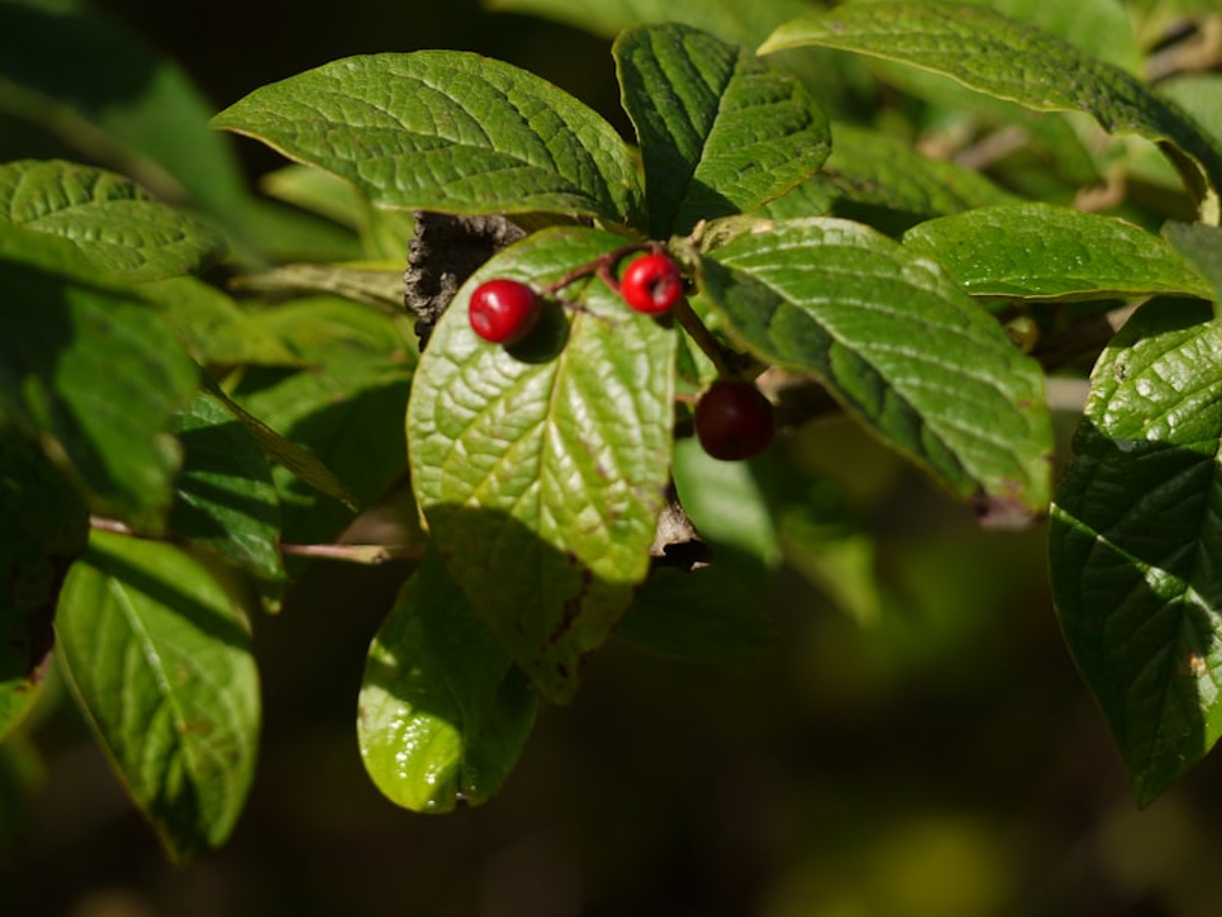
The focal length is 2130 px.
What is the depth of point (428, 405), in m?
0.230
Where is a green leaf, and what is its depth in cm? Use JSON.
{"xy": [1203, 521], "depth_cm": 25.2}
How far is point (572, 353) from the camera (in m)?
0.228
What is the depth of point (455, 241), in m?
0.253
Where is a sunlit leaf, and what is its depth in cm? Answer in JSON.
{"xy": [547, 455], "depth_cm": 22.8}
